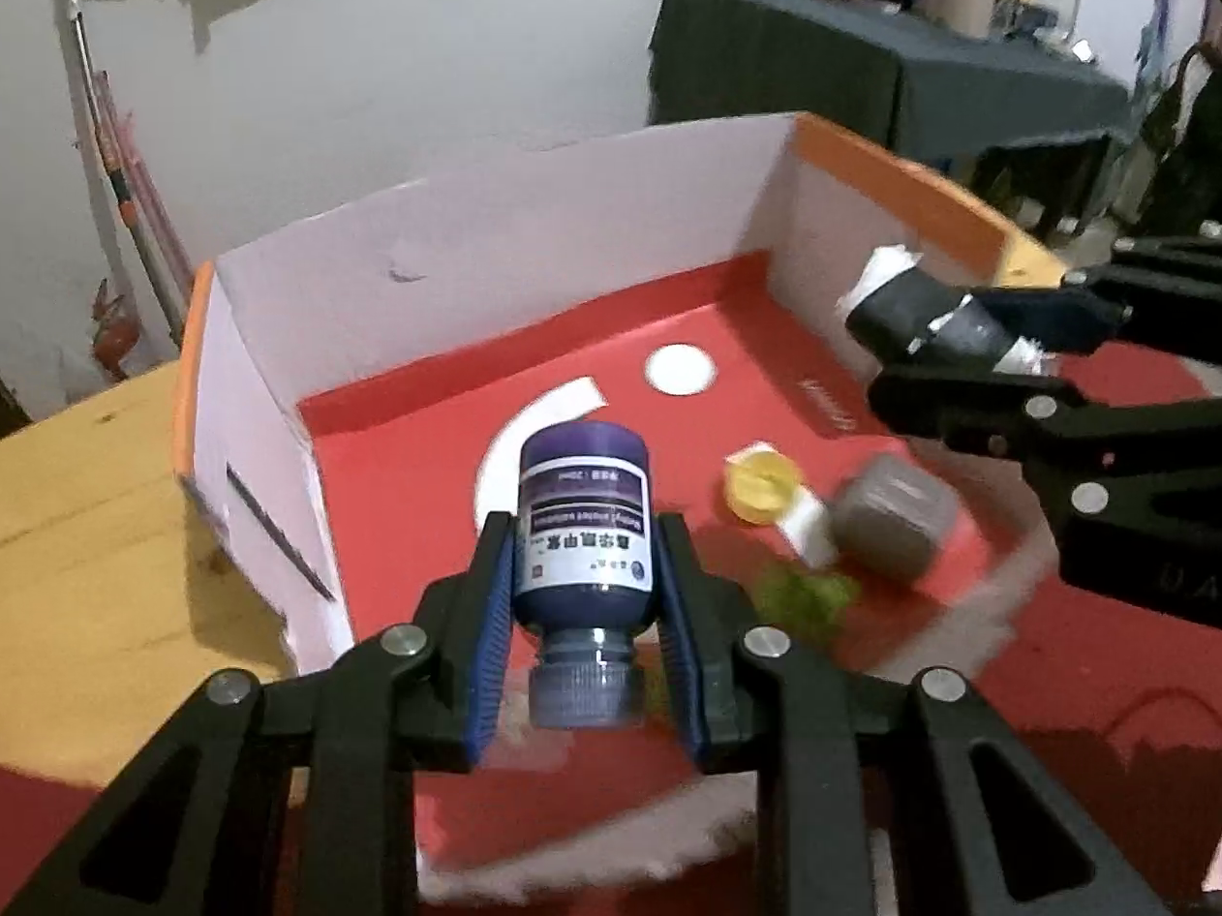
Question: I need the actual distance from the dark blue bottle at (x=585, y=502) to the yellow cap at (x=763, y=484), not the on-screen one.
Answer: 15.2 cm

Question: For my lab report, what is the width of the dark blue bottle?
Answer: 2.5 cm

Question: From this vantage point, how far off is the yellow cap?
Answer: 23.8 cm

